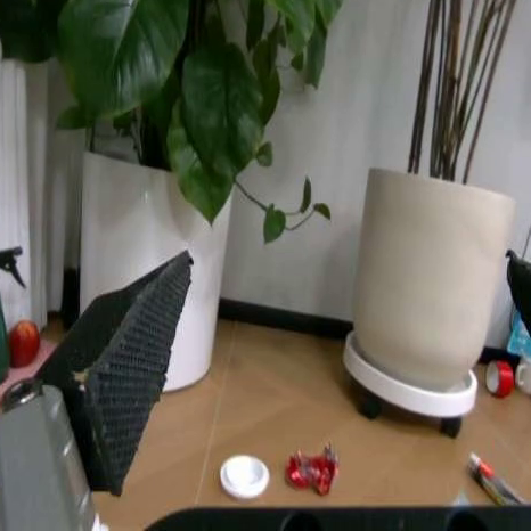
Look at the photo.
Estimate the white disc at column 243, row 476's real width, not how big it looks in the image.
9.4 centimetres
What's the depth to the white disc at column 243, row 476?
70.0 centimetres
